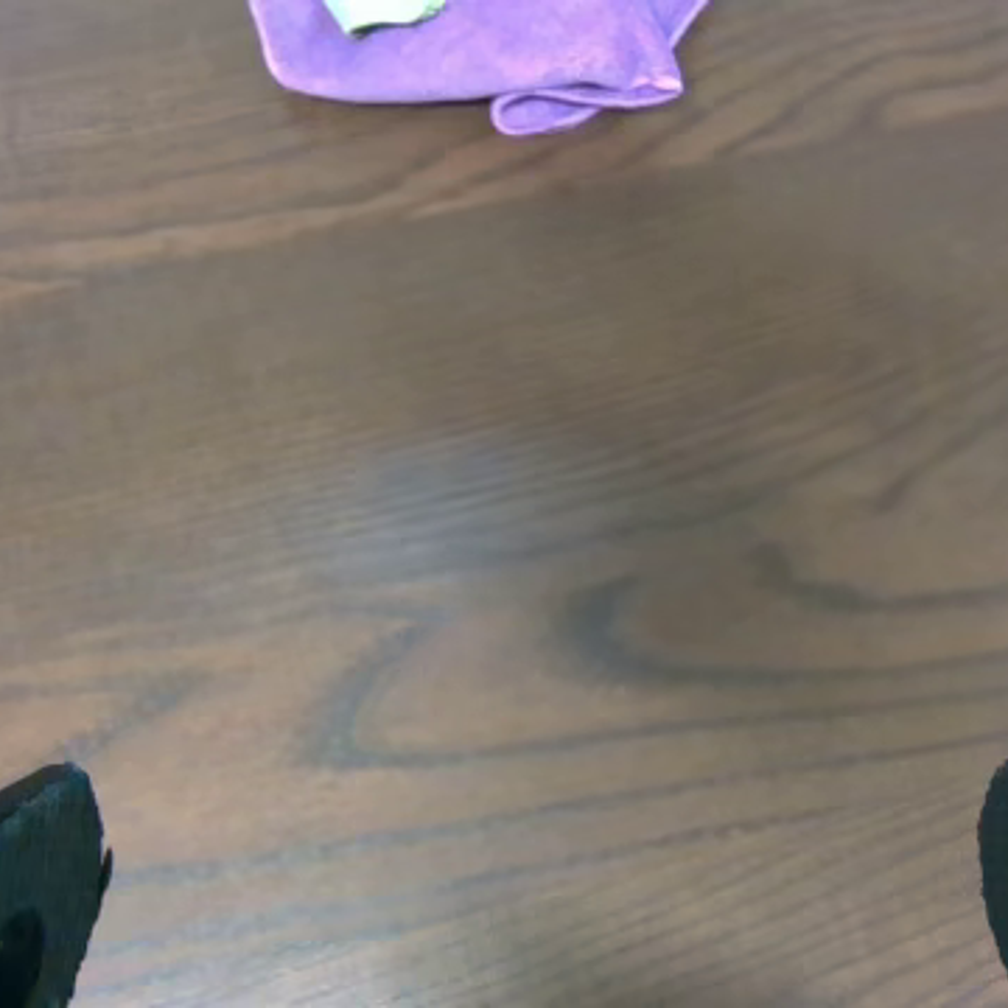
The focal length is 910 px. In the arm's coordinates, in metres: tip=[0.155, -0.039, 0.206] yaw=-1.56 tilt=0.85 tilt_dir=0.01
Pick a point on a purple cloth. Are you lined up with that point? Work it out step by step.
Purple cloth: pixel (564, 57)
Going straight down, the gripper lands at: (527, 878)
Error right in the picture ≈ 0.014 m
Error up in the picture ≈ 0.319 m
Picture right, in the arm's axes = (cos(yaw), sin(yaw)) = (cos(-1.56), sin(-1.56)) = (0.011, -1.000)
Picture up, in the arm's axes = (-sin(yaw), cos(yaw)) = (1.000, 0.011)
Move = error right · picture right + error up · picture up = 0.014 · (0.011, -1.000) + 0.319 · (1.000, 0.011) = (0.319, -0.010) m
New position = tip + move = (0.155, -0.039) + (0.319, -0.010) = (0.474, -0.049) m
Distance to move = √(0.319² + (-0.010)²) = 0.319 m
Lined up (within 0.02 m)? 0.319 ≥ 0.02, so no
